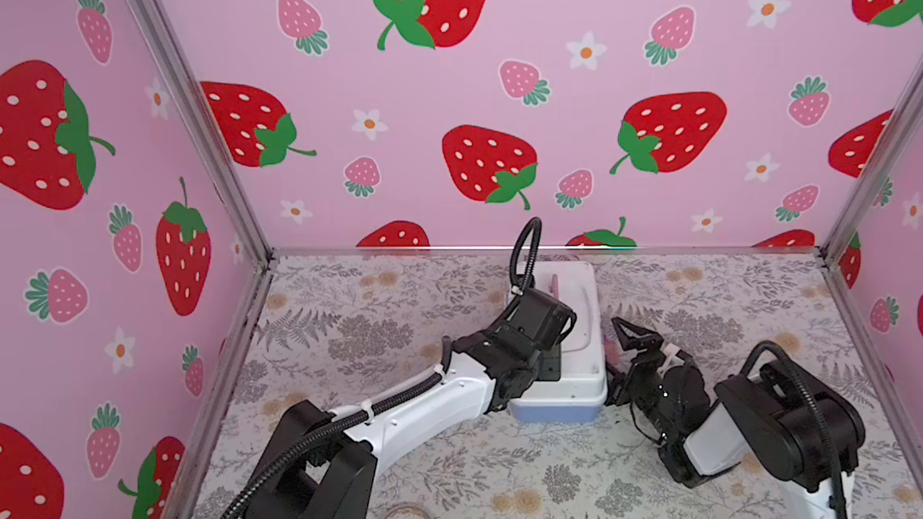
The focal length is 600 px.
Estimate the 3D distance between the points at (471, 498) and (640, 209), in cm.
65.5
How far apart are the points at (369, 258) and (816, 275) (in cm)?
91.0
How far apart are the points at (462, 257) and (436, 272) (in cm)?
6.3
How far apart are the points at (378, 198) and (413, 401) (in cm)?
71.0
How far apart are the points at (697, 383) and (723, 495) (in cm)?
21.0
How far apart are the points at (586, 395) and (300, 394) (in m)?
0.495
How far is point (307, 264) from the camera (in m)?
1.227
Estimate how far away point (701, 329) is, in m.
1.117
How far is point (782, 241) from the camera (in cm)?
127.6
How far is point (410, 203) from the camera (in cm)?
119.3
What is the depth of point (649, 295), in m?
1.174
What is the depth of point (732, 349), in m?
1.089
